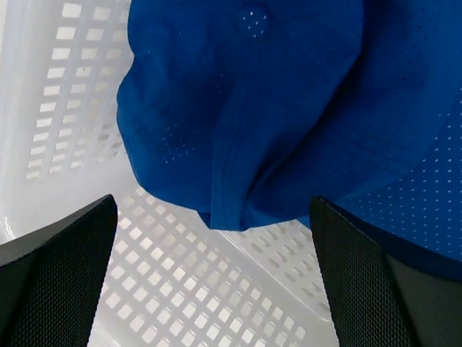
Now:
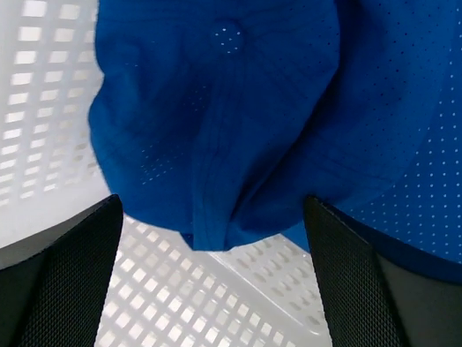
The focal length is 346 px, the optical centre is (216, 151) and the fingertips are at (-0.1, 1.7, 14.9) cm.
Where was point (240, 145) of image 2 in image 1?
[261, 125]
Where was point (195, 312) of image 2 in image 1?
[209, 291]
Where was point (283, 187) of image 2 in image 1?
[301, 167]
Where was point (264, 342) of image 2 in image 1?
[274, 325]
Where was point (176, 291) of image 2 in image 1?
[192, 271]
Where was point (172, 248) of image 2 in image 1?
[188, 231]
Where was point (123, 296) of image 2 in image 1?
[141, 272]
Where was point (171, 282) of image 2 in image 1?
[187, 262]
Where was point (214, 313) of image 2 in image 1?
[228, 295]
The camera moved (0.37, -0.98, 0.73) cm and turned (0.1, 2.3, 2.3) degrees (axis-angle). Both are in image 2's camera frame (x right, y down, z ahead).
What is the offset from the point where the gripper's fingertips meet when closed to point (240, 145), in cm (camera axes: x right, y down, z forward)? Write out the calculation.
In image 1: (261, 125)
Lens distortion: small
Corrected for the turn = (261, 125) rotated by (-0.1, -2.3, -2.3) degrees = (246, 124)
Shift in y = 124 - 145 = -21 px
Pixels from centre = 124 - 151 = -27 px
Depth = (focal length * move down - pixels from centre * move ahead) / shift = (346 * (-0.98) - (-27) * 0.73) / (-21) = (-339.08 - (-19.71)) / (-21) = -319.37 / (-21) = 15.2 cm
Right of the camera = (x - centre x) * depth / focal length = (240 - 216) * 15.2 / 346 = 1.1 cm
Down from the camera = (y - centre y) * depth / focal length = (145 - 151) * 15.2 / 346 = -0.3 cm
From the fingertips = (right, down, depth) - fingertips = (1.1, -0.3, 15.2) - (-0.1, 1.7, 14.9) = (1.2, -2.0, 0.3) cm
If I closed now, would that point be between the fingertips? no
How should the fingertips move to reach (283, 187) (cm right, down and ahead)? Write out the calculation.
In image 1: (301, 167)
Lens distortion: small
Corrected for the turn = (301, 167) rotated by (-0.1, -2.3, -2.3) degrees = (287, 164)
Shift in y = 164 - 187 = -23 px
Pixels from centre = 164 - 151 = 13 px
Depth = (focal length * move down - pixels from centre * move ahead) / shift = (346 * (-0.98) - 13 * 0.73) / (-23) = (-339.08 - 9.49) / (-23) = -348.57 / (-23) = 15.2 cm
Right of the camera = (x - centre x) * depth / focal length = (283 - 216) * 15.2 / 346 = 2.9 cm
Down from the camera = (y - centre y) * depth / focal length = (187 - 151) * 15.2 / 346 = 1.6 cm
From the fingertips = (right, down, depth) - fingertips = (2.9, 1.6, 15.2) - (-0.1, 1.7, 14.9) = (3.0, -0.1, 0.3) cm
If I closed now, would that point be between the fingertips? maybe
